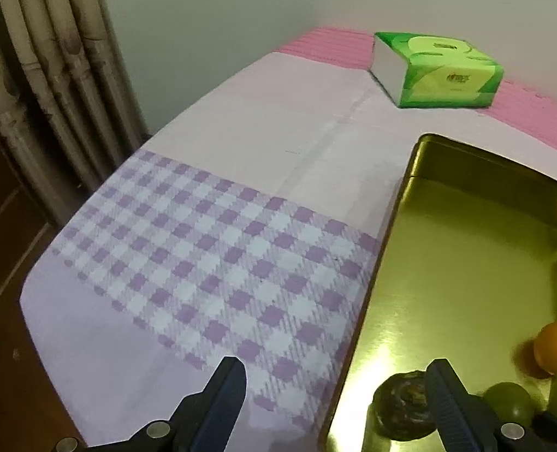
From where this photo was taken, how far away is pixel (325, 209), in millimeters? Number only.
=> 249
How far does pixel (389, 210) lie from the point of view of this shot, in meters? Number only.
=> 0.245
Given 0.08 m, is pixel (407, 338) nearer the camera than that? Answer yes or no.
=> No
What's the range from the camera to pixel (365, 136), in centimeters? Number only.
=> 30.3
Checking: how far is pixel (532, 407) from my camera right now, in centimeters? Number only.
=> 12.2
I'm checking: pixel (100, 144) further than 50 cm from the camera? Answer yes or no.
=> Yes
